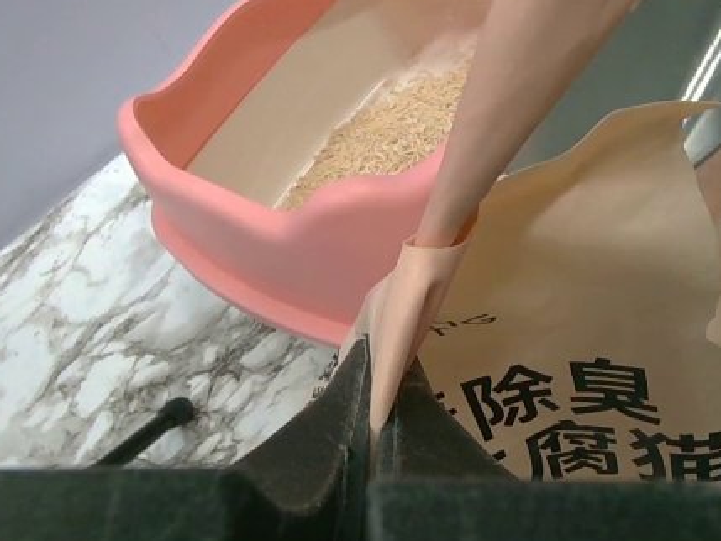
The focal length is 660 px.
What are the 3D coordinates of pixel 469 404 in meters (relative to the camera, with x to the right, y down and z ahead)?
(0.026, 0.032, 0.155)

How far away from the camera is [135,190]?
655 mm

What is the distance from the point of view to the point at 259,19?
0.480m

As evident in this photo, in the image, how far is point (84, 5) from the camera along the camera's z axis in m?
0.621

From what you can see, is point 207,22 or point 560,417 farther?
point 207,22

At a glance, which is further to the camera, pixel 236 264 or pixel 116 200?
pixel 116 200

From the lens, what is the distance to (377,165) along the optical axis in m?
0.499

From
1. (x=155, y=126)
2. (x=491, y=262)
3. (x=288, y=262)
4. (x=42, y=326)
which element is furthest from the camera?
(x=42, y=326)

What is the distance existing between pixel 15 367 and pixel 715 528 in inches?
25.04

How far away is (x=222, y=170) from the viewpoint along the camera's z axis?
508 millimetres

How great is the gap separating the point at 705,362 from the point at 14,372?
577mm

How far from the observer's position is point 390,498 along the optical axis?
34 millimetres

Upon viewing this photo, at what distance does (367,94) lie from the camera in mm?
575

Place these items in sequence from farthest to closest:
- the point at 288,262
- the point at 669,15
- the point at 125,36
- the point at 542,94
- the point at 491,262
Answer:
the point at 125,36, the point at 288,262, the point at 669,15, the point at 491,262, the point at 542,94

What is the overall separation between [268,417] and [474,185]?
0.377 meters

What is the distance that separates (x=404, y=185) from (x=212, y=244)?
143mm

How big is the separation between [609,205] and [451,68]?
462 mm

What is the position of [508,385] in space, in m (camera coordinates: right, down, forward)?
(0.035, 0.027, 0.152)

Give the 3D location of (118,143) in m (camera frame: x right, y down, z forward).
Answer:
(-0.250, -0.132, 0.706)

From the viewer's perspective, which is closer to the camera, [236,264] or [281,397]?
[236,264]

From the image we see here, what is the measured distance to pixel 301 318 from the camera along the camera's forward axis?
359 mm

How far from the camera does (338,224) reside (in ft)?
0.971

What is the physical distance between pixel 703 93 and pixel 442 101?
379 mm
